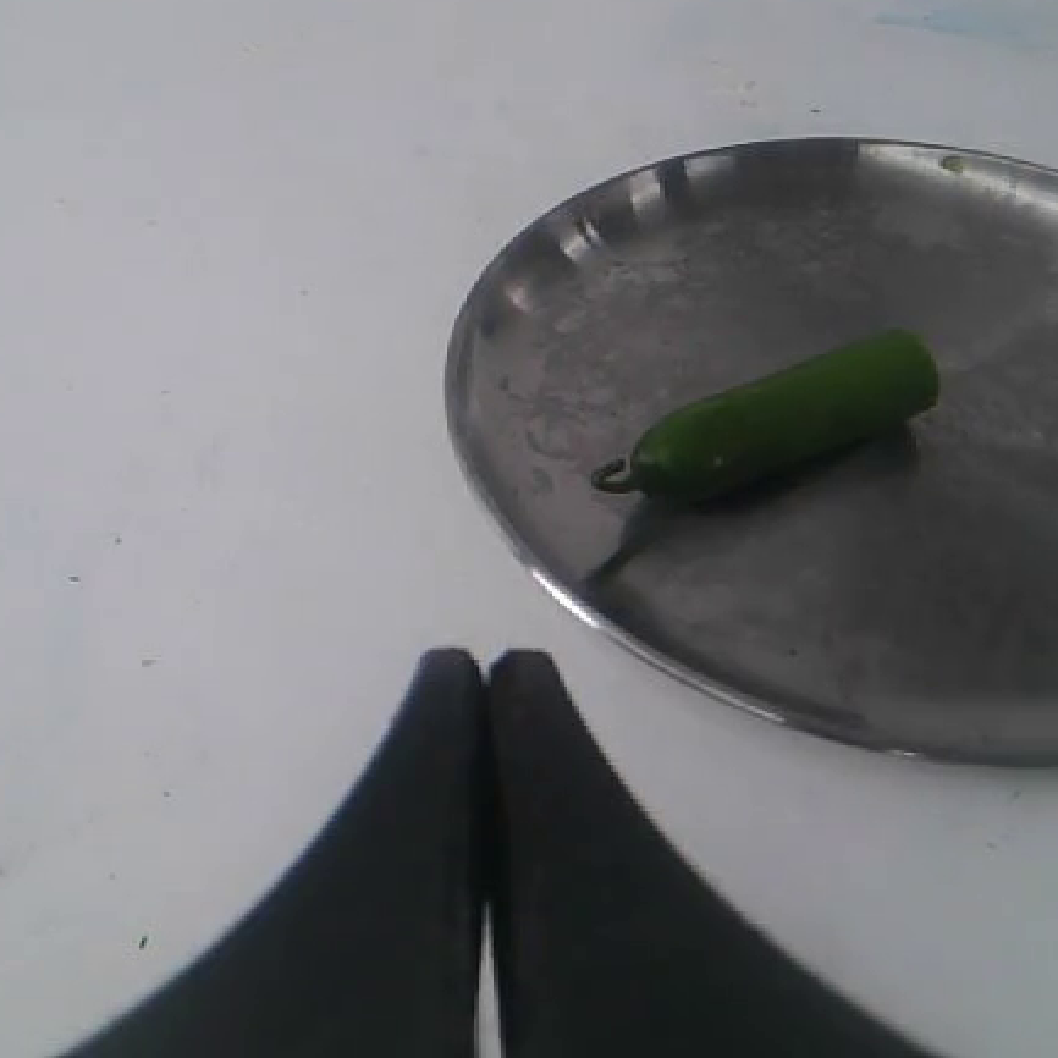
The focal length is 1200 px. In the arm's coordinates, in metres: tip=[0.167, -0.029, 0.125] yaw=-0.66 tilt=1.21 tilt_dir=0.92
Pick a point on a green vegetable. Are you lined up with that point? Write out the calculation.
Green vegetable: at (780, 414)
Spot straight below the gripper: below the image
Error right in the image ≈ 0.076 m
Error up in the image ≈ 0.163 m
Image right, in the arm's axes = (cos(yaw), sin(yaw)) = (cos(-0.66), sin(-0.66)) = (0.790, -0.613)
Image up, in the arm's axes = (-sin(yaw), cos(yaw)) = (0.613, 0.790)
Move = error right × image right + error up × image up = 0.076 × (0.790, -0.613) + 0.163 × (0.613, 0.790) = (0.160, 0.082) m
Target = tip + move = (0.167, -0.029) + (0.160, 0.082) = (0.327, 0.053) m
Length of the move = √(0.160² + 0.082²) = 0.180 m
Lined up (within 0.02 m)? 0.180 ≥ 0.02, so no
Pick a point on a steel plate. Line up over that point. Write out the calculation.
Steel plate: at (963, 646)
Spot straight below the gripper: below the image
Error right in the image ≈ 0.109 m
Error up in the image ≈ 0.104 m
Image right, in the arm's axes = (cos(yaw), sin(yaw)) = (cos(-0.66), sin(-0.66)) = (0.790, -0.613)
Image up, in the arm's axes = (-sin(yaw), cos(yaw)) = (0.613, 0.790)
Move = error right × image right + error up × image up = 0.109 × (0.790, -0.613) + 0.104 × (0.613, 0.790) = (0.150, 0.015) m
Target = tip + move = (0.167, -0.029) + (0.150, 0.015) = (0.317, -0.014) m
Length of the move = √(0.150² + 0.015²) = 0.151 m
Lined up before moving (within 0.02 m)? 0.151 ≥ 0.02, so no
